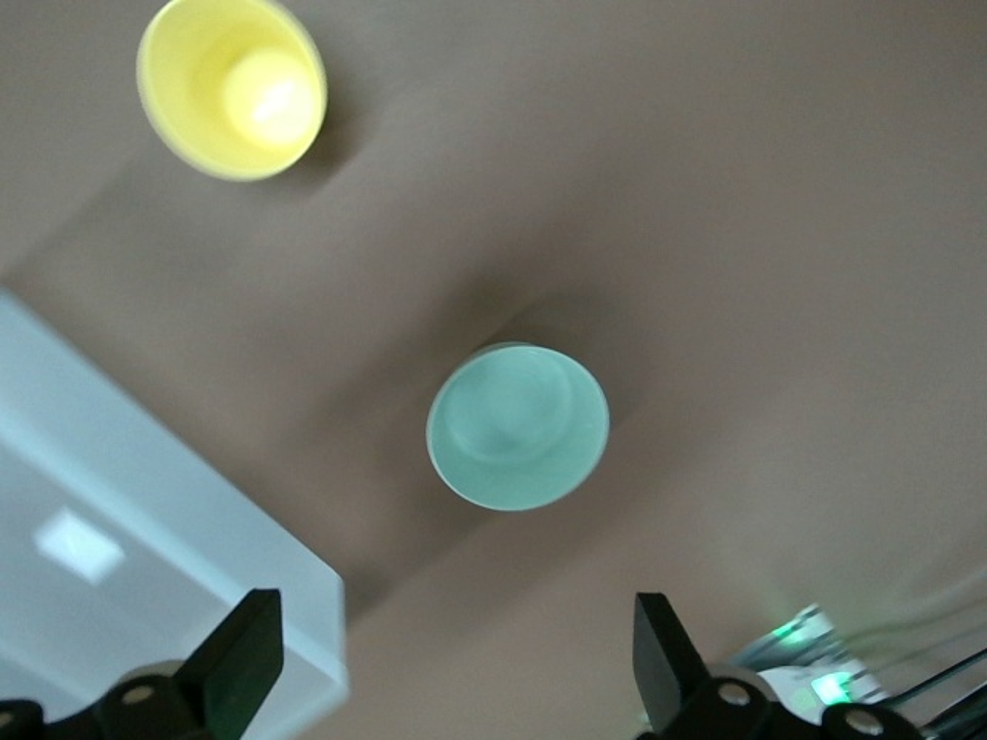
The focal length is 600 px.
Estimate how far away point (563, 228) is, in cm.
39.5
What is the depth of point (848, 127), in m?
0.400
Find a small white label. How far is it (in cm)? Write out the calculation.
Location: (77, 543)
Edges: (46, 525), (113, 570)
Size in pixels = sqrt((113 - 46)**2 + (570 - 525)**2) = 81 px
Physical size ~ 5.4 cm
Depth = focal length * physical size / size in pixels = 600 * 5.4 / 81 = 40.0 cm
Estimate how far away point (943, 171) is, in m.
0.423
